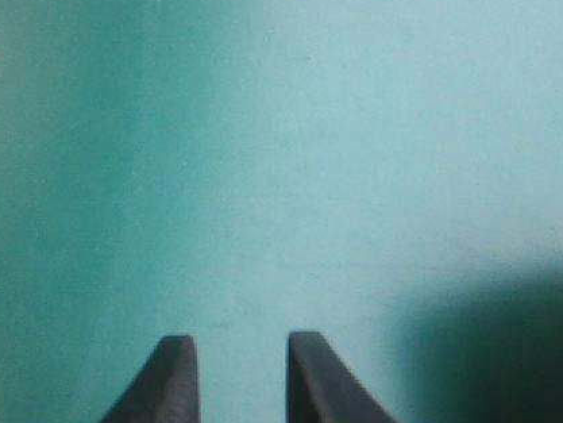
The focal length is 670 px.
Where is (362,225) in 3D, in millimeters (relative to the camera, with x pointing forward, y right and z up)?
(269, 32, -5)

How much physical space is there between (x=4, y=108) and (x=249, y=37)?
0.345 ft

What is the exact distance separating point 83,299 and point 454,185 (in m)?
0.16

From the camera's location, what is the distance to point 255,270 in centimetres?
25.3

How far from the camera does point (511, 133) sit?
299 mm

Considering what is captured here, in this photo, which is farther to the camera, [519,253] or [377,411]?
[519,253]

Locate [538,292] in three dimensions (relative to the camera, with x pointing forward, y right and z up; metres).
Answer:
(0.276, 0.102, -0.032)

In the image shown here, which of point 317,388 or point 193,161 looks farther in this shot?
point 193,161

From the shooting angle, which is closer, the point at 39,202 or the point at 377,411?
the point at 377,411

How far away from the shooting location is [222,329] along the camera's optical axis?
0.24 metres

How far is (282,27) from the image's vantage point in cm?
29.2

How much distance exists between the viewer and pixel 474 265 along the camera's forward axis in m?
0.27

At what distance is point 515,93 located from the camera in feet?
1.00

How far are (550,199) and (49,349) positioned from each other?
8.28 inches

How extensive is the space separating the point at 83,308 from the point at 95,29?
0.12m

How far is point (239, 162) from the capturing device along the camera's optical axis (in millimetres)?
266

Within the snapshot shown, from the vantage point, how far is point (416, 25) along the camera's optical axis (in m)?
0.31

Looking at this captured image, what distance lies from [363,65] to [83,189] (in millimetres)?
132

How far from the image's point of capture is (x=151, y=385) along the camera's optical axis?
9.5 cm

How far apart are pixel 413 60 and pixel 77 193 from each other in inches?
6.19

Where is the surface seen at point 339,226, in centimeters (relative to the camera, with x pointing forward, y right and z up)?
(26.6, 2.3, -0.6)
